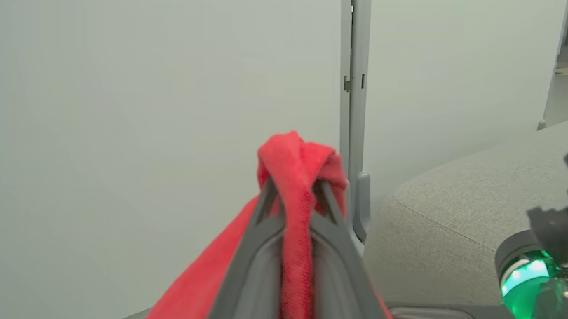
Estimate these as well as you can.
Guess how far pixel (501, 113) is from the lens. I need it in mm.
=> approx. 1108 millimeters
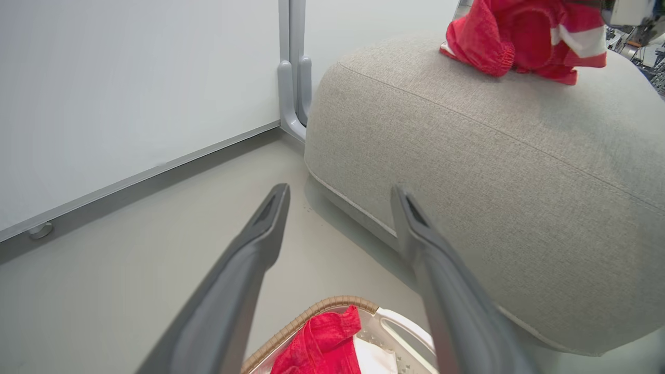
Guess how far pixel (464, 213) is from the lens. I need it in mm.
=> approx. 309 millimeters
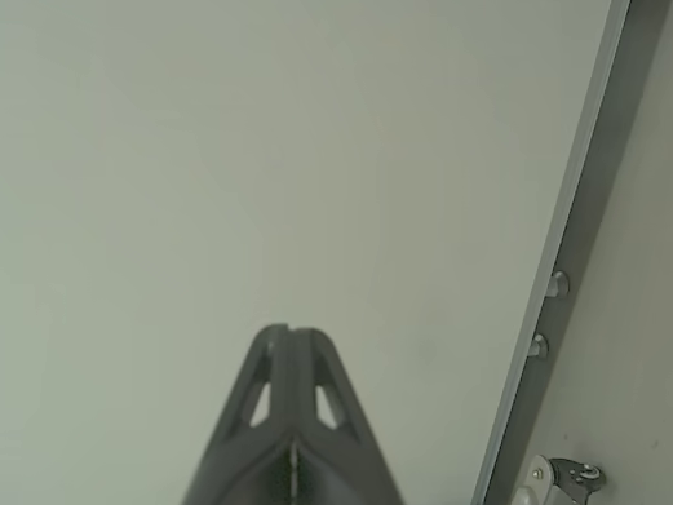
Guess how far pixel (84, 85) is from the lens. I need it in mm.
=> approx. 579 millimeters
